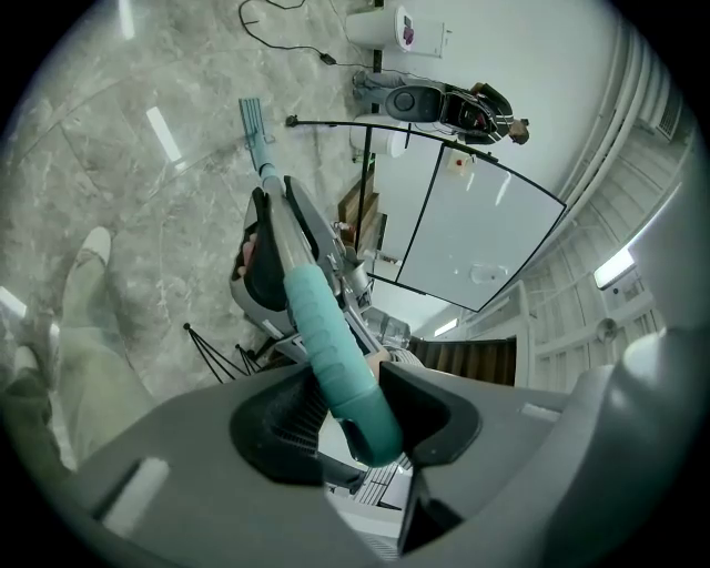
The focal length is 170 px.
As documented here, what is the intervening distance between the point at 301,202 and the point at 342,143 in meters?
1.624

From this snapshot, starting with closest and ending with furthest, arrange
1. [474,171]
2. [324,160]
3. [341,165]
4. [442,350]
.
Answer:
[474,171]
[324,160]
[341,165]
[442,350]

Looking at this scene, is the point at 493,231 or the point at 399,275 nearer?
the point at 493,231

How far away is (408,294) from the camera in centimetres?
396.8

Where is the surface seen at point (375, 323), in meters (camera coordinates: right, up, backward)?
(0.316, -0.623, -2.529)

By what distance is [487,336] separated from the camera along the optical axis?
2.256 metres

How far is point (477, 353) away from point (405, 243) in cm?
218.0

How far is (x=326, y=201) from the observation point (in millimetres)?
1431

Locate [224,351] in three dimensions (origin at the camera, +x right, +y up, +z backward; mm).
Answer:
(-794, -416, -830)

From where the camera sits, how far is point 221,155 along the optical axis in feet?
1.534

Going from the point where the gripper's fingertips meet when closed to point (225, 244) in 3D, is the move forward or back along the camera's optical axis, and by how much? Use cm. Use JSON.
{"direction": "forward", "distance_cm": 56.1}

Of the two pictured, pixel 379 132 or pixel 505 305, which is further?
pixel 505 305

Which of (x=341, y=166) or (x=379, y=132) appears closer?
(x=379, y=132)

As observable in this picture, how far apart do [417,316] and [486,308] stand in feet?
6.815

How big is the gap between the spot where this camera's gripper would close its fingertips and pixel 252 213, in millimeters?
161

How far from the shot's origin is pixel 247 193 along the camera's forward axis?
2.227 ft

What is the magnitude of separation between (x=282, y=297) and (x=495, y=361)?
111.61 inches

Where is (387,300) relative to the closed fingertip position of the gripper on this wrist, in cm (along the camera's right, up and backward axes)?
(86.6, -40.2, -429.6)

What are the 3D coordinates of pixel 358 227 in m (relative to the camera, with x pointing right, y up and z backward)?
(0.031, 0.446, -1.313)

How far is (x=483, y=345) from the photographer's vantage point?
6.911 feet

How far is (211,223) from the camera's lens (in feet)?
1.841

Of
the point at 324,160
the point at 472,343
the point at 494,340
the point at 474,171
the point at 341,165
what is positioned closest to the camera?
the point at 474,171

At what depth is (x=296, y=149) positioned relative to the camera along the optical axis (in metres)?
0.832

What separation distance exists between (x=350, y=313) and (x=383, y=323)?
252.0 cm

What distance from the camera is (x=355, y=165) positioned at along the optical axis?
169.1cm

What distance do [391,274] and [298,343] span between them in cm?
360.9

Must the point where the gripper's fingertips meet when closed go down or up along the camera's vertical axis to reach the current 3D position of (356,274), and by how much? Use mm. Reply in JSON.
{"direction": "up", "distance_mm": 63}
